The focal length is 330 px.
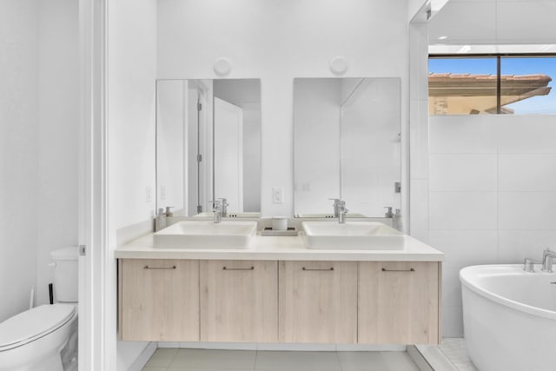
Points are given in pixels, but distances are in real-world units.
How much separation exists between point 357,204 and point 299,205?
406 millimetres

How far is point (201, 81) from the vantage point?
2352 mm

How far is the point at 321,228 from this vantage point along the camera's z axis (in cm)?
217

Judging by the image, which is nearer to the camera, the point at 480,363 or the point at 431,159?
the point at 480,363

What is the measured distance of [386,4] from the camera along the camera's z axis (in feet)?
7.54

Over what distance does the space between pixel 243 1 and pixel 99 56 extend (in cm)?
115

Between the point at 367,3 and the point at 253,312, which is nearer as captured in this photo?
the point at 253,312

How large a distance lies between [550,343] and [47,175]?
10.00ft

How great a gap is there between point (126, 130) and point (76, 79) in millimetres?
698

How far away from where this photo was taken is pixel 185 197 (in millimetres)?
2371

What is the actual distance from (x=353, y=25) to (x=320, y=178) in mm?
1092

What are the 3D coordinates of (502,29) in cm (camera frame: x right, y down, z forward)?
(163, -113, 240)

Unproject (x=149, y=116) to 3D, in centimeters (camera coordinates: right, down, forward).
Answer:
(-87, -47, 225)

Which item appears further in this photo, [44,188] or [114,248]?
[44,188]

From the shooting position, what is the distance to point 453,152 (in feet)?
7.86

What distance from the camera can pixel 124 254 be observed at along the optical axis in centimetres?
173

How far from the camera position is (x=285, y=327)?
5.64ft

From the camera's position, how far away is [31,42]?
215 centimetres

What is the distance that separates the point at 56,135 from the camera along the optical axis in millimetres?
2213

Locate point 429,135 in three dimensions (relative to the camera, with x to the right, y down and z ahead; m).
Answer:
(1.09, -0.36, 2.39)

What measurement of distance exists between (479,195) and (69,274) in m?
2.80
